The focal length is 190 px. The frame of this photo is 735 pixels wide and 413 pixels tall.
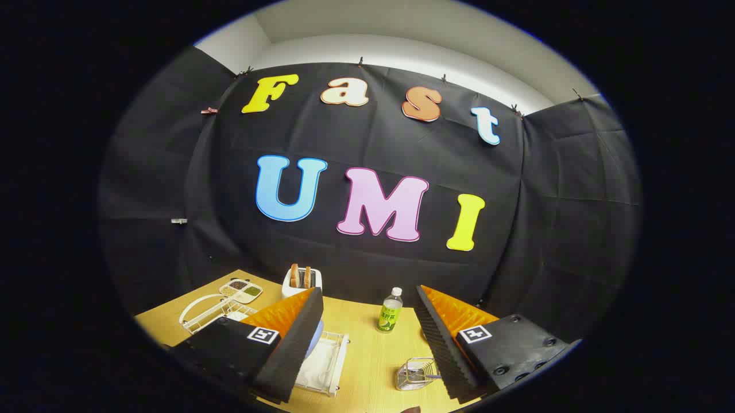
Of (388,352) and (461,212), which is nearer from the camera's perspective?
(388,352)

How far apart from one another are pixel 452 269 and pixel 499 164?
65.8 centimetres

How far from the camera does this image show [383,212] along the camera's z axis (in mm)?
742

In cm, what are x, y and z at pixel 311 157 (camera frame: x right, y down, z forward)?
(-25.1, -26.7, 71.1)

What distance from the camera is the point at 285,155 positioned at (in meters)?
0.703

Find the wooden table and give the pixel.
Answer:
(367, 367)

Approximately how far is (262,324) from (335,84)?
3.324ft

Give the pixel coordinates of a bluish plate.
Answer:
(316, 338)

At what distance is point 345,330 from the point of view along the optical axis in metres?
0.483

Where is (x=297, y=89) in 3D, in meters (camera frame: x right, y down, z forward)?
(-0.379, -0.718, 0.680)

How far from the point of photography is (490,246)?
0.802 meters

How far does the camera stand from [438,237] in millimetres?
770

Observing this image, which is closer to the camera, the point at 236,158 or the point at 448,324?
the point at 448,324

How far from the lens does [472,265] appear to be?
0.798 metres

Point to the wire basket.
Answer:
(416,374)

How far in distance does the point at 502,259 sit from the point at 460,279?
29.7 cm

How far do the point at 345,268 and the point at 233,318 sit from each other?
510 mm

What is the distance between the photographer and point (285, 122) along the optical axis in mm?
692

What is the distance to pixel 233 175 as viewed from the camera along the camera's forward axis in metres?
0.688

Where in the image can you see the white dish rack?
[330,358]

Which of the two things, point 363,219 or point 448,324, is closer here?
point 448,324
